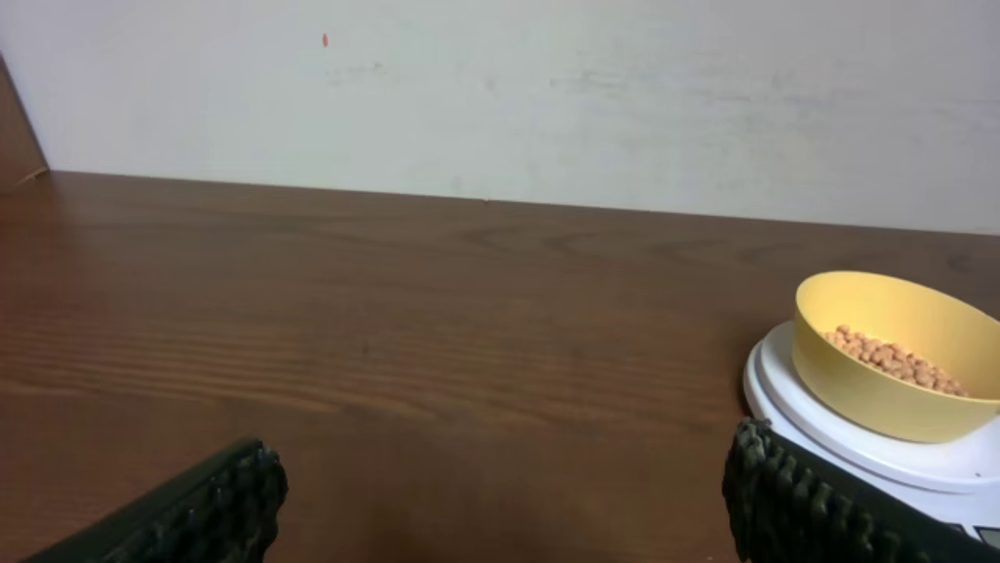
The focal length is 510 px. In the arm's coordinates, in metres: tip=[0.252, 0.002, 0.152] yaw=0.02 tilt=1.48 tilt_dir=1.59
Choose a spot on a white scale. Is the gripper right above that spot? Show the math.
White scale: at (939, 476)
Spot straight below the gripper: below the picture
Gap right in the picture: about 0.237 m
Gap up in the picture: about 0.107 m
Picture right, in the arm's axes = (cos(yaw), sin(yaw)) = (cos(0.02), sin(0.02)) = (1.000, 0.020)
Picture up, in the arm's axes = (-sin(yaw), cos(yaw)) = (-0.020, 1.000)
Move = gap right * picture right + gap up * picture up = 0.237 * (1.000, 0.020) + 0.107 * (-0.020, 1.000) = (0.235, 0.112) m
New position = tip + move = (0.252, 0.002) + (0.235, 0.112) = (0.487, 0.114) m
Length of the move = sqrt(0.235^2 + 0.112^2) = 0.260 m
Lined up (within 0.02 m)? 0.260 >= 0.02, so no
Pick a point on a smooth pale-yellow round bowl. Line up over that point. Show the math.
Smooth pale-yellow round bowl: at (903, 313)
Spot straight below the gripper: below the picture
Gap right in the picture: about 0.272 m
Gap up in the picture: about 0.211 m
Picture right, in the arm's axes = (cos(yaw), sin(yaw)) = (cos(0.02), sin(0.02)) = (1.000, 0.020)
Picture up, in the arm's axes = (-sin(yaw), cos(yaw)) = (-0.020, 1.000)
Move = gap right * picture right + gap up * picture up = 0.272 * (1.000, 0.020) + 0.211 * (-0.020, 1.000) = (0.268, 0.216) m
New position = tip + move = (0.252, 0.002) + (0.268, 0.216) = (0.520, 0.218) m
Length of the move = sqrt(0.268^2 + 0.216^2) = 0.344 m
Lined up to begin with (within 0.02 m)? 0.344 >= 0.02, so no
